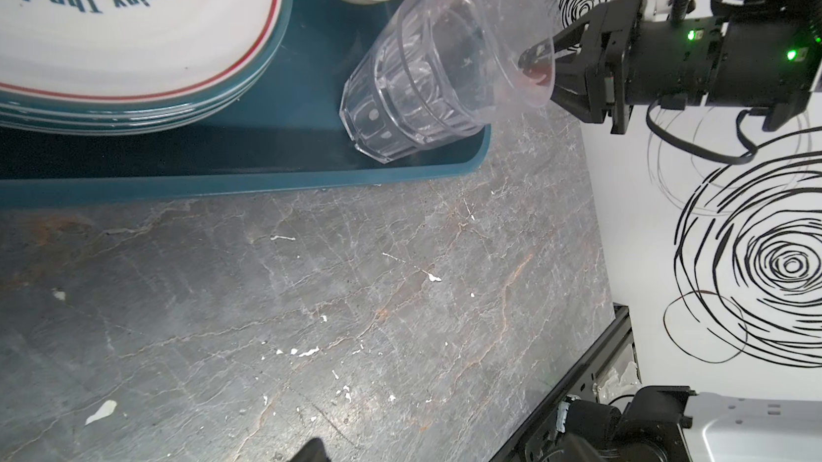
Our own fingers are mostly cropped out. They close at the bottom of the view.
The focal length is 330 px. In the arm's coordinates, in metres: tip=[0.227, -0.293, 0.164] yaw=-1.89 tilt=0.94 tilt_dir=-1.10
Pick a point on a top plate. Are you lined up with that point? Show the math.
Top plate: pixel (91, 30)
Going straight down, the gripper lands at: (264, 379)
Offset right in the image ≈ -0.088 m
Offset up in the image ≈ 0.151 m
Image right, in the arm's axes = (cos(yaw), sin(yaw)) = (cos(-1.89), sin(-1.89)) = (-0.314, -0.949)
Image up, in the arm's axes = (-sin(yaw), cos(yaw)) = (0.949, -0.314)
Move = offset right × image right + offset up × image up = -0.088 × (-0.314, -0.949) + 0.151 × (0.949, -0.314) = (0.171, 0.036) m
Target = tip + move = (0.227, -0.293) + (0.171, 0.036) = (0.398, -0.257) m
Distance to move = √(0.171² + 0.036²) = 0.175 m
Lined up (within 0.02 m)? 0.175 ≥ 0.02, so no
